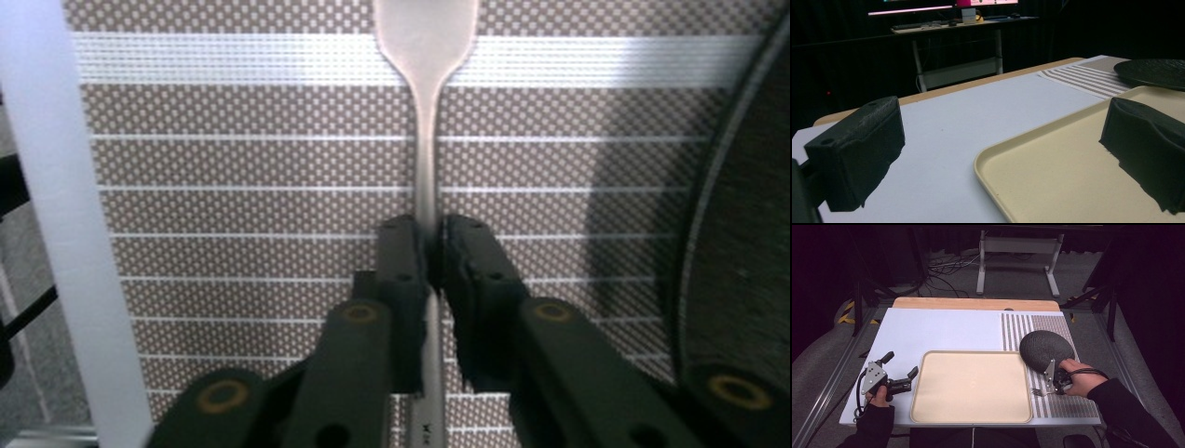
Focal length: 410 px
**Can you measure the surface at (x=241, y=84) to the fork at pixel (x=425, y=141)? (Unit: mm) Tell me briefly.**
Close to 45 mm.

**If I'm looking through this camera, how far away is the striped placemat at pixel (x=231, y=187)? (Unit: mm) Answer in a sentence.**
It's about 104 mm away.

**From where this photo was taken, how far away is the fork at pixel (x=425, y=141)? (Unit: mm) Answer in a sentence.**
Its depth is about 97 mm.

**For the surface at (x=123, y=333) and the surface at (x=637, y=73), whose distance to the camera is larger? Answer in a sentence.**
The surface at (x=123, y=333) is further.

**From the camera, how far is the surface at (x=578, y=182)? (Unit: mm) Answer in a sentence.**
It's about 104 mm away.

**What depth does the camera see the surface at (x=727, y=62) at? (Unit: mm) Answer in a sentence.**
The surface at (x=727, y=62) sits about 95 mm away.

